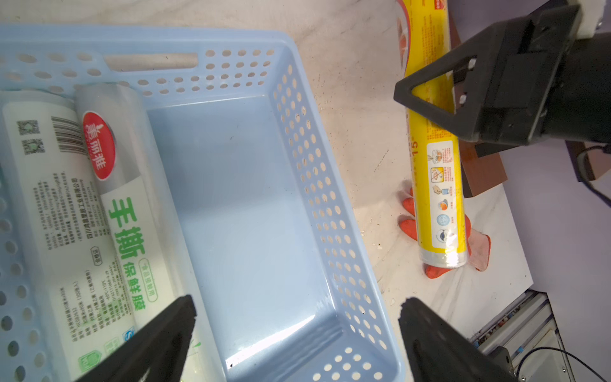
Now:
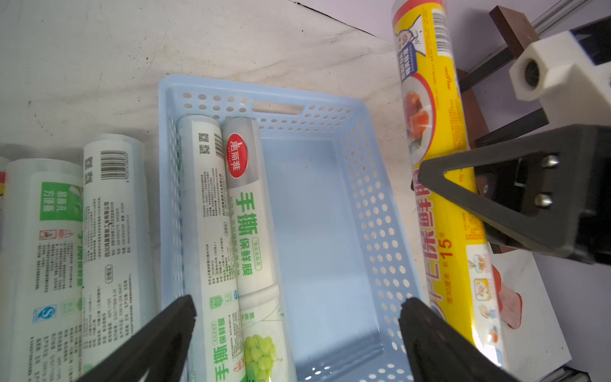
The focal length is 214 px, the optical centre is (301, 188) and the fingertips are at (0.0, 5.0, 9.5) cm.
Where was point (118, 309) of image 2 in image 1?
out of view
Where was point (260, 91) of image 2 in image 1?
[108, 37]
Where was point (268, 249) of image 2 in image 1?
[166, 268]
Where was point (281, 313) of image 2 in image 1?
[197, 343]
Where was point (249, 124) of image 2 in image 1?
[114, 94]
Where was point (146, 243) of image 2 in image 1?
out of view
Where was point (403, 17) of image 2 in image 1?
out of view
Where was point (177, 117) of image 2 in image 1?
out of view
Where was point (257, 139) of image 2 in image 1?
[136, 114]
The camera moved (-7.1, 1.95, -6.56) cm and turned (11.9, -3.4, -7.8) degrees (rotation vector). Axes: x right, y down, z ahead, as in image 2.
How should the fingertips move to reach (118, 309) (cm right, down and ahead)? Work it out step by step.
Same point in image 1: out of view, so can't triangulate
Depth ≈ 16.9 cm
Right of the camera ≈ -14.5 cm
Down from the camera ≈ 9.0 cm
Offset = (right, down, depth) - fingertips = (-14.5, 9.0, 16.9) - (0.0, 5.0, 9.5) = (-14.5, 4.0, 7.4) cm
Between the fingers? no
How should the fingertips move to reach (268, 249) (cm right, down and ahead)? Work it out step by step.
Same point in image 1: (166, 268)
Lens distortion: small
Corrected for the turn = (166, 268) rotated by (-11.9, 3.4, 7.8) degrees = (158, 299)
Parallax in x = 158 - 268 = -110 px
Pixels from centre = 158 - 301 = -143 px
Depth = (focal length · move right - pixels from centre · move ahead) / parallax = (214 · (-7.1) - (-143) · (-6.56)) / (-110) = (-1519.4 - 938.08) / (-110) = -2457.48 / (-110) = 22.3 cm
Right of the camera ≈ -3.4 cm
Down from the camera ≈ 6.0 cm
Offset = (right, down, depth) - fingertips = (-3.4, 6.0, 22.3) - (0.0, 5.0, 9.5) = (-3.4, 1.0, 12.8) cm
Between the fingers? no
